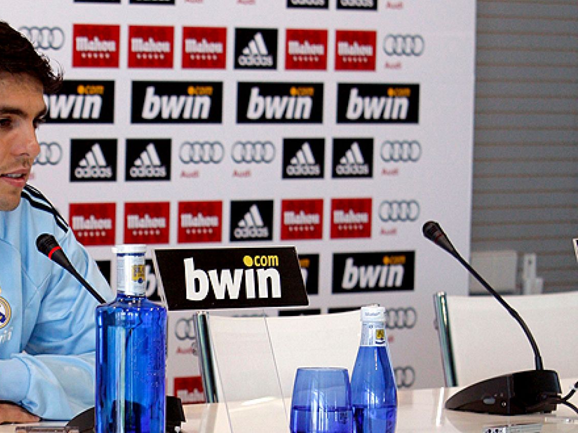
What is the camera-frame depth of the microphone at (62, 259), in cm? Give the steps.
Edge pixels: (42, 233), (99, 303)
Physical size across the view ≈ 11.7 cm
Apparent size = √((99 − 42)² + (303 − 233)²) = 90 px
Focal length ≈ 4790 px
Distance = focal length × physical size / apparent size = 4790 × 11.7 / 90 = 622.7 cm
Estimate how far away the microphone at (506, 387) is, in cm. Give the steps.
Edge pixels: (435, 221), (460, 411)
Physical size across the view ≈ 25.8 cm
Apparent size = √((460 − 435)² + (411 − 221)²) = 192 px
Distance = focal length × physical size / apparent size = 4790 × 25.8 / 192 = 643.7 cm
